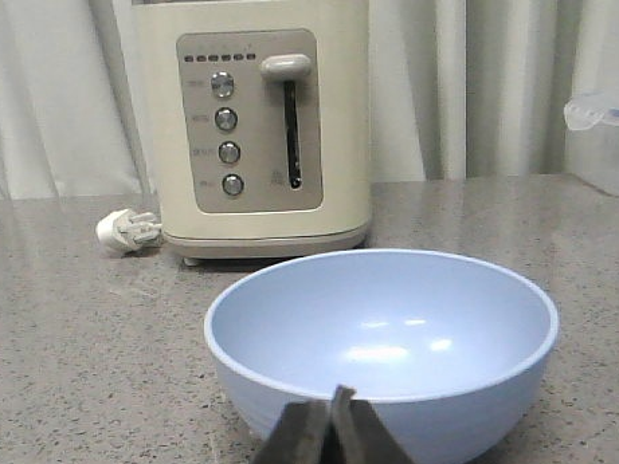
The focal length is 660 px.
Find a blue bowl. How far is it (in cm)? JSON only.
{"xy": [439, 338], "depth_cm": 30.7}
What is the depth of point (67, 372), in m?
0.338
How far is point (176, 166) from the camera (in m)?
0.425
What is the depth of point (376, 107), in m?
0.658
